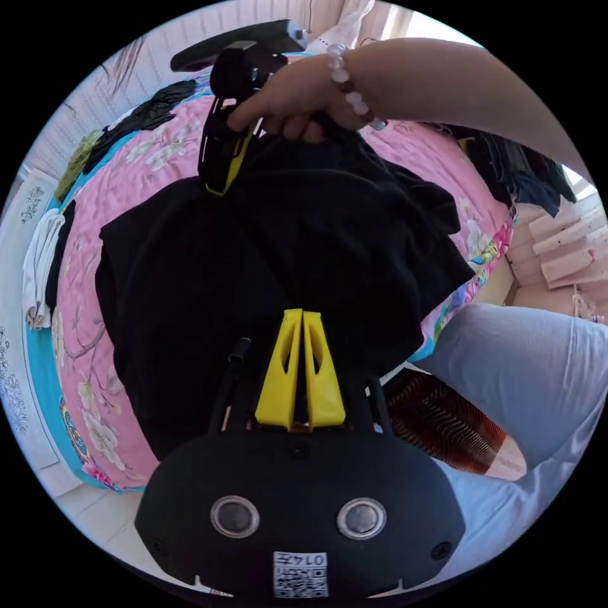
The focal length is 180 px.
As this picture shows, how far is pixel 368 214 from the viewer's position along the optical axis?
0.20m

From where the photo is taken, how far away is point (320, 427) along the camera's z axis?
6.1 cm

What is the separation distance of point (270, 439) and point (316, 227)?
188mm

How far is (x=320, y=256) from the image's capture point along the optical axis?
0.18 meters

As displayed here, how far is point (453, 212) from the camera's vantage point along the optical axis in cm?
21.4

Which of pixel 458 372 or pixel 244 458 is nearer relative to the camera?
pixel 244 458

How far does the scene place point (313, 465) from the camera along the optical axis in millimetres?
41

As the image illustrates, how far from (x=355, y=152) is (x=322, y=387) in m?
0.31

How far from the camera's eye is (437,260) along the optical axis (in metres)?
0.21

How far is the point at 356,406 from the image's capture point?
0.07 meters

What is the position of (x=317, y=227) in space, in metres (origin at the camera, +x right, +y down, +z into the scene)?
(0.011, -0.091, 0.181)

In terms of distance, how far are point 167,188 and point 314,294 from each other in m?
0.27

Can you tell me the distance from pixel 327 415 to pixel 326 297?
0.432ft

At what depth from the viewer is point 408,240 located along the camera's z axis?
20.3cm

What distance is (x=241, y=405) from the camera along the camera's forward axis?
6.3 centimetres

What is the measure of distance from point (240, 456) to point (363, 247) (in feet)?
0.68

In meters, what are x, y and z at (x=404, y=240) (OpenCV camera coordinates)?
(0.126, -0.091, 0.202)

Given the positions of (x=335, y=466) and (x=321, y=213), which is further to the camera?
(x=321, y=213)

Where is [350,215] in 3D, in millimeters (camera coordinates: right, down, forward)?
(51, -113, 192)

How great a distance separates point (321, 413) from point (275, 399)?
1.9 centimetres

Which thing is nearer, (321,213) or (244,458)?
(244,458)
